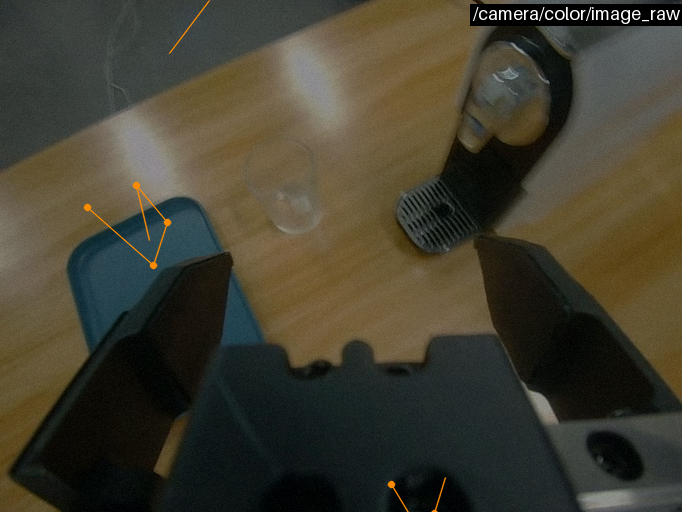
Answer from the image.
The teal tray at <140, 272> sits 37.3 centimeters from the camera.
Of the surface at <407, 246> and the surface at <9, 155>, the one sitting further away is the surface at <9, 155>.
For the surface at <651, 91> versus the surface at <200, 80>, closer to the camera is the surface at <651, 91>.
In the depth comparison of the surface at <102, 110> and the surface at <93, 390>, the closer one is the surface at <93, 390>.
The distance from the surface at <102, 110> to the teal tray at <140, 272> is 155.7 centimeters.
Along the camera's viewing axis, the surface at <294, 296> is 35.9 centimeters out.
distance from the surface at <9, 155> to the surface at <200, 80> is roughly 164.2 centimeters
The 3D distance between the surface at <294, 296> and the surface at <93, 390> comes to 29.7 centimeters.
